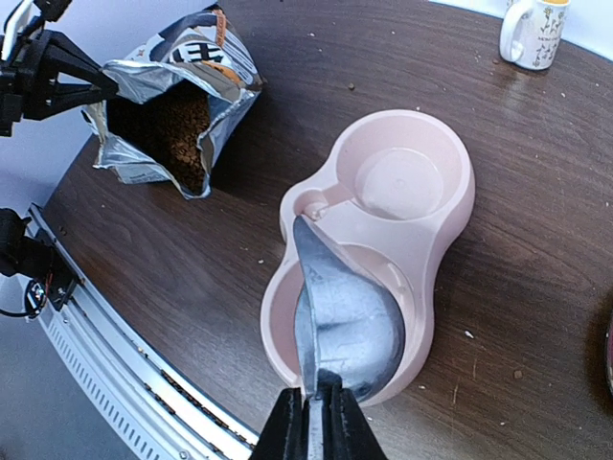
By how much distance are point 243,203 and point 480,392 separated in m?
0.325

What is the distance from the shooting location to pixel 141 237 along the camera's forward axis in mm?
403

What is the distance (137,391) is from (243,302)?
0.179m

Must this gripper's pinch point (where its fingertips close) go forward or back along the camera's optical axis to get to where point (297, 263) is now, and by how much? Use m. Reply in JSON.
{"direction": "forward", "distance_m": 0.188}

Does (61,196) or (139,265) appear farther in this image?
(61,196)

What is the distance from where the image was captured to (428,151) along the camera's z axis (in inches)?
12.86

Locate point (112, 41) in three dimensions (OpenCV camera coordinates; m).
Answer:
(-0.441, -0.412, 0.544)

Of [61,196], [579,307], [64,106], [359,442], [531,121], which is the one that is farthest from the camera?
[61,196]

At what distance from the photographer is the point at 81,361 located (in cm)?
34.6

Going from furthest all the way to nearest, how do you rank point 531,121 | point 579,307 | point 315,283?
point 531,121, point 579,307, point 315,283

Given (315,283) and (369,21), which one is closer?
(315,283)

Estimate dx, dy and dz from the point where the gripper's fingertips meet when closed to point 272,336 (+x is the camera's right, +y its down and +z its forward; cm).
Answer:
(-3.4, 3.6, 16.7)

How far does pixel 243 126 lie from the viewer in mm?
435

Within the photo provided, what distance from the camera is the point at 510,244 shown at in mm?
286

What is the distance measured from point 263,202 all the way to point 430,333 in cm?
23.1

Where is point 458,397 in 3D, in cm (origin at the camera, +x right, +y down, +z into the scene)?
(13.2, 15.3, 24.5)

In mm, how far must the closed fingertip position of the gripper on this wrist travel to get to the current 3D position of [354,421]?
25

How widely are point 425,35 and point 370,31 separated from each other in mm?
92

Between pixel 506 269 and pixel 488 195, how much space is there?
83 mm

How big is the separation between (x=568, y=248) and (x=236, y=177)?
0.397m

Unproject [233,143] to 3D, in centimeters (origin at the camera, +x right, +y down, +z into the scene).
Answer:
(-10.7, -11.5, 42.6)

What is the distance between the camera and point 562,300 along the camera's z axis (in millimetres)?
250

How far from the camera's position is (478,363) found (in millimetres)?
252

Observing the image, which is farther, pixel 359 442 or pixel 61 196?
pixel 61 196

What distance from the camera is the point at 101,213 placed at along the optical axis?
448 millimetres

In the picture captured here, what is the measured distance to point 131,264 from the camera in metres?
0.389

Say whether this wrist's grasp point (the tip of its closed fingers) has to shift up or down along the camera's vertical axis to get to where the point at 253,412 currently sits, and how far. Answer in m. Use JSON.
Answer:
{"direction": "down", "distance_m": 0.128}
